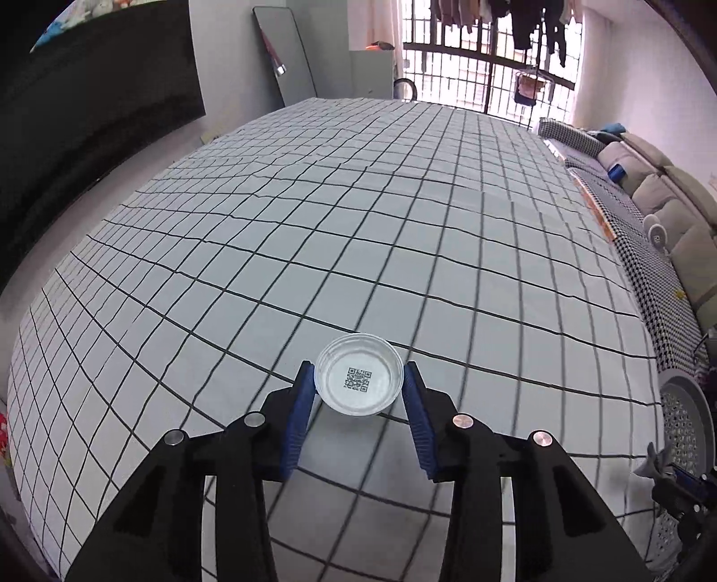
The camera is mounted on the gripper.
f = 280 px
- Which is nearer in depth, the point at (541,125) or the checked tablecloth at (359,224)?
= checked tablecloth at (359,224)
- Report the depth value at the small plastic lid at (360,379). (Unit: centimetres) Round it.
= 13
- how much behind the point at (209,96) is the point at (362,74)
(Unit: centimetres) Round it.
= 50
